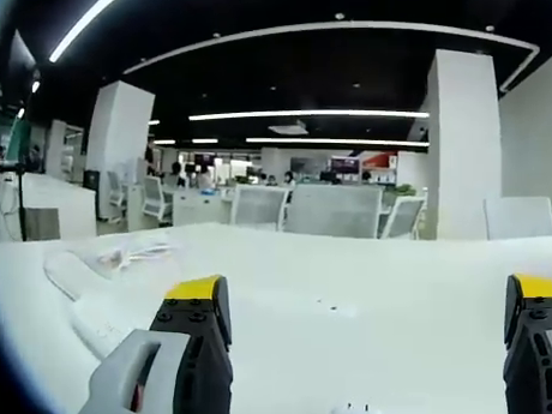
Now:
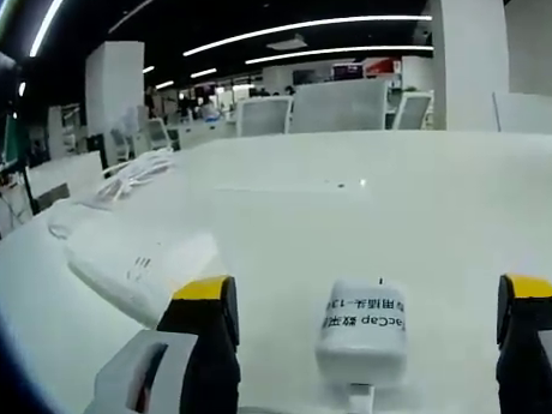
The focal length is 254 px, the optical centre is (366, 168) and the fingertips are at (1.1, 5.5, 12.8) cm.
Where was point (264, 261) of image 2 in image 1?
[263, 372]
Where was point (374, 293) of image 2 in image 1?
out of view
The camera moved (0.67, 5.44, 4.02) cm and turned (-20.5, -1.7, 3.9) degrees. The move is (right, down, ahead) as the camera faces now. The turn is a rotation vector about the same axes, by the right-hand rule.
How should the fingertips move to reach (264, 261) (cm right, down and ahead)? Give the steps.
In image 1: (263, 372)
Lens distortion: too large to triangulate
Estimated depth ~ 20.3 cm
Right of the camera ~ -9.1 cm
Down from the camera ~ 8.3 cm
Offset = (right, down, depth) - fingertips = (-9.1, 8.3, 20.3) - (1.1, 5.5, 12.8) = (-10.2, 2.8, 7.5) cm
Between the fingers? no
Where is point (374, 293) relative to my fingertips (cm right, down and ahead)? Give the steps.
In image 1: out of view, so can't triangulate
Estimated depth ~ 10.7 cm
Right of the camera ~ 0.3 cm
Down from the camera ~ 5.8 cm
Offset = (right, down, depth) - fingertips = (0.3, 5.8, 10.7) - (1.1, 5.5, 12.8) = (-0.8, 0.3, -2.1) cm
Between the fingers? yes
